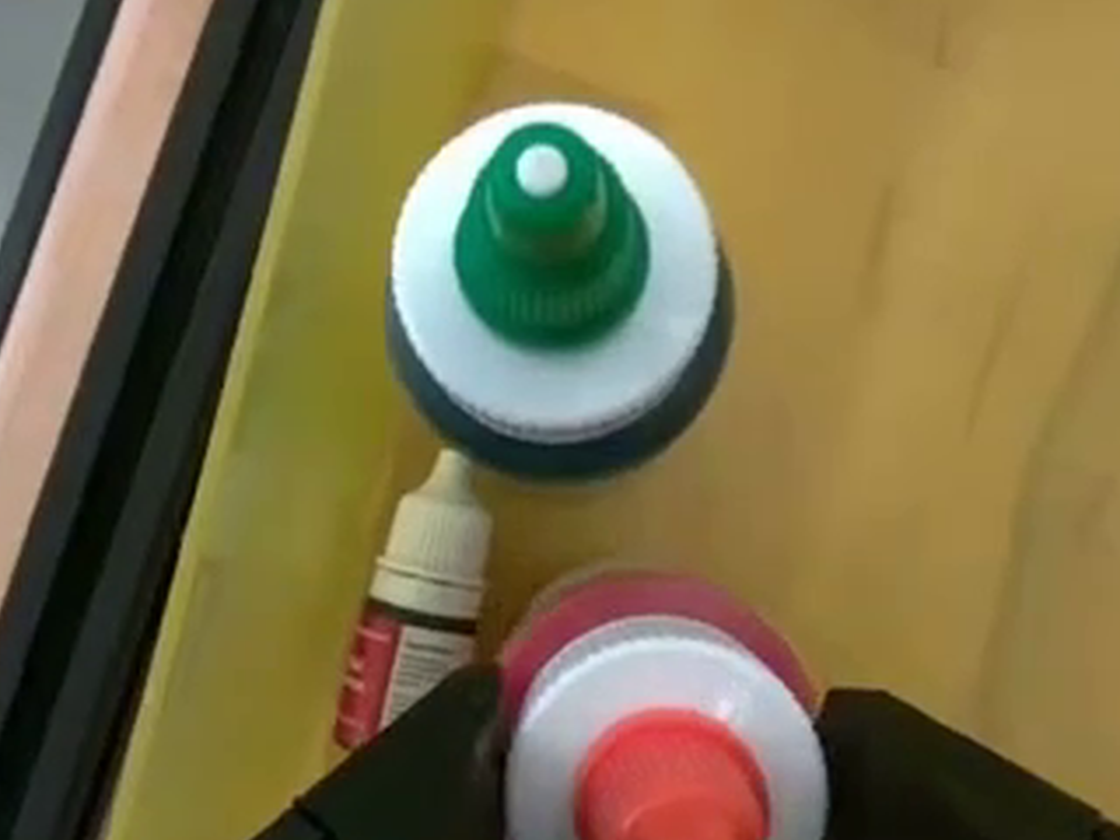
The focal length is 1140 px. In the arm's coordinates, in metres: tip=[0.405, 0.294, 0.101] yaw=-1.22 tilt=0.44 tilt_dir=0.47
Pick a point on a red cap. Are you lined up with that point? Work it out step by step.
Red cap: at (659, 803)
Going straight down, the gripper lands at: (674, 723)
Gap right in the image ≈ -0.001 m
Gap up in the image ≈ -0.004 m
Image right, in the arm's axes = (cos(yaw), sin(yaw)) = (cos(-1.22), sin(-1.22)) = (0.344, -0.939)
Image up, in the arm's axes = (-sin(yaw), cos(yaw)) = (0.939, 0.344)
Move = gap right × image right + gap up × image up = -0.001 × (0.344, -0.939) + (-0.004) × (0.939, 0.344) = (-0.004, 0.000) m
New position = tip + move = (0.405, 0.294) + (-0.004, 0.000) = (0.401, 0.294) m
Length of the move = √((-0.004)² + 0.000²) = 0.004 m
Lined up (within 0.02 m)? 0.004 < 0.02, so yes
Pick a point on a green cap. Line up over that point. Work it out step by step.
Green cap: at (561, 271)
Going straight down, the gripper lands at: (674, 723)
Gap right in the image ≈ -0.008 m
Gap up in the image ≈ 0.035 m
Image right, in the arm's axes = (cos(yaw), sin(yaw)) = (cos(-1.22), sin(-1.22)) = (0.344, -0.939)
Image up, in the arm's axes = (-sin(yaw), cos(yaw)) = (0.939, 0.344)
Move = gap right × image right + gap up × image up = -0.008 × (0.344, -0.939) + 0.035 × (0.939, 0.344) = (0.030, 0.020) m
New position = tip + move = (0.405, 0.294) + (0.030, 0.020) = (0.435, 0.314) m
Length of the move = √(0.030² + 0.020²) = 0.036 m
Lined up already (within 0.02 m)? 0.036 ≥ 0.02, so no
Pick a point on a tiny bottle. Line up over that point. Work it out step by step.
Tiny bottle: at (411, 600)
Going straight down, the gripper lands at: (674, 723)
Gap right in the image ≈ -0.038 m
Gap up in the image ≈ 0.014 m
Image right, in the arm's axes = (cos(yaw), sin(yaw)) = (cos(-1.22), sin(-1.22)) = (0.344, -0.939)
Image up, in the arm's axes = (-sin(yaw), cos(yaw)) = (0.939, 0.344)
Move = gap right × image right + gap up × image up = -0.038 × (0.344, -0.939) + 0.014 × (0.939, 0.344) = (0.000, 0.040) m
New position = tip + move = (0.405, 0.294) + (0.000, 0.040) = (0.405, 0.334) m
Length of the move = √(0.000² + 0.040²) = 0.040 m
Lined up already (within 0.02 m)? 0.040 ≥ 0.02, so no
